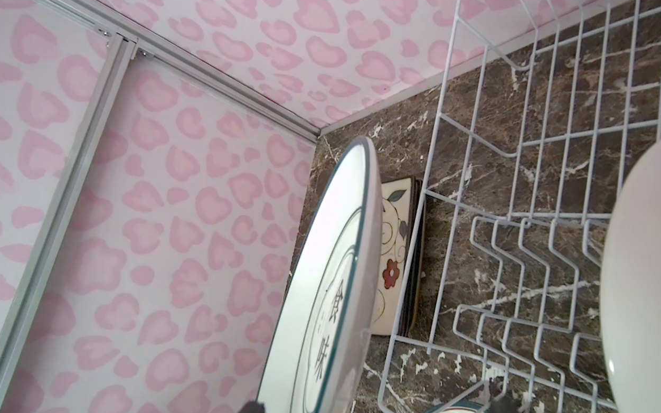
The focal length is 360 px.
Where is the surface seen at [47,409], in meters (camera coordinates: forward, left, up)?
(0.597, 0.432, -0.296)

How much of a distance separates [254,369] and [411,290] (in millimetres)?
483

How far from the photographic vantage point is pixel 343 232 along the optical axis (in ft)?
0.682

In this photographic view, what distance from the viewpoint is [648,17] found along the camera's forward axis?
33.0cm

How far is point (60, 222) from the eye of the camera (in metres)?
0.602

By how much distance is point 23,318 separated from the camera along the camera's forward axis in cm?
56.6

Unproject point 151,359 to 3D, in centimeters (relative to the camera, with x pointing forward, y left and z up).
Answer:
(67.8, 31.8, -26.1)

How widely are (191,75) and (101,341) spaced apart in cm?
47.7

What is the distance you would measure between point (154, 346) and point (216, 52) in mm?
521

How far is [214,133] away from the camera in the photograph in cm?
77.6

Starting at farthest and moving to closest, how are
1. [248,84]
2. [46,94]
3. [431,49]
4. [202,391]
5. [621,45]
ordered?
[248,84], [202,391], [46,94], [431,49], [621,45]

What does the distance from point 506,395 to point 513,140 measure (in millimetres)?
274

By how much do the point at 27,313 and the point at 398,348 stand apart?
53.9 centimetres

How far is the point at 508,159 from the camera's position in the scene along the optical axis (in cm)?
41.5

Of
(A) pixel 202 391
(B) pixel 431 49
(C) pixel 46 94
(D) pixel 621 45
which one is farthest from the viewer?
(A) pixel 202 391

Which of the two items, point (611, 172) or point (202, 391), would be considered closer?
point (611, 172)

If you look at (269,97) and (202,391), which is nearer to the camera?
(202,391)

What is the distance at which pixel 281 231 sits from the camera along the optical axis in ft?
2.758

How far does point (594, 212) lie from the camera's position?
0.318 meters

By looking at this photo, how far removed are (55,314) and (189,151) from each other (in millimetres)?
331

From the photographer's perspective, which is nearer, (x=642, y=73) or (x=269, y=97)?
(x=642, y=73)

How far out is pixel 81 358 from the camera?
62.5 centimetres

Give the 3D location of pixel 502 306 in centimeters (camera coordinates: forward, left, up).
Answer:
(36.8, -19.1, -10.3)
